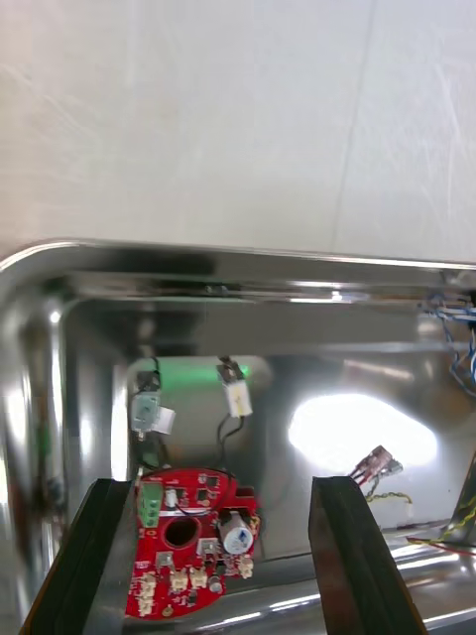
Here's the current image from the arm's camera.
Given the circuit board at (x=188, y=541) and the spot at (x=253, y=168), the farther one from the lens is the circuit board at (x=188, y=541).
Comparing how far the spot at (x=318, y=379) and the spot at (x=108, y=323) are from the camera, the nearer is the spot at (x=108, y=323).
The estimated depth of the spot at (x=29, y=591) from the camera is 189mm.
